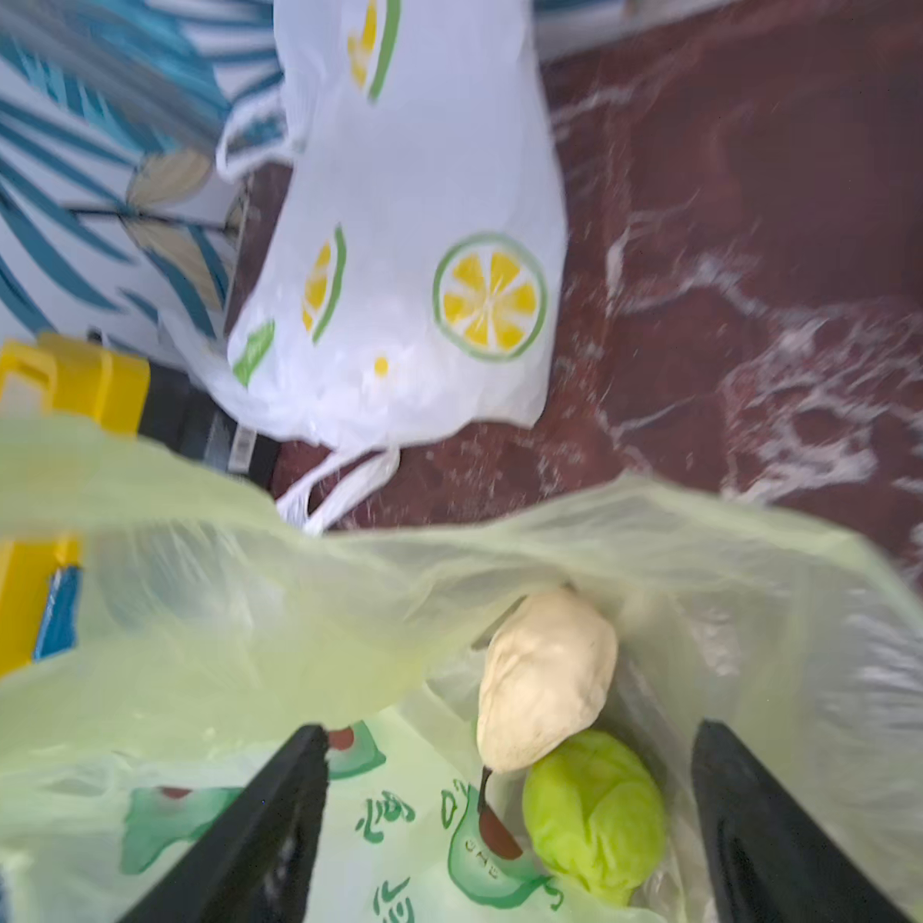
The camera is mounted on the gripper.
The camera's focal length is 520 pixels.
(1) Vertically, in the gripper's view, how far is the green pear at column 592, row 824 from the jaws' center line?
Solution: 0.168 m down
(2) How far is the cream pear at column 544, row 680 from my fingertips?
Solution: Approximately 0.169 m
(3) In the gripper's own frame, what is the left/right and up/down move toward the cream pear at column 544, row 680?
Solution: 0.016 m right, 0.118 m down
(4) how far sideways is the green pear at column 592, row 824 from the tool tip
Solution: 0.039 m right
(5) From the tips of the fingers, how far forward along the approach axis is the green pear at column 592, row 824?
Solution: Approximately 0.085 m
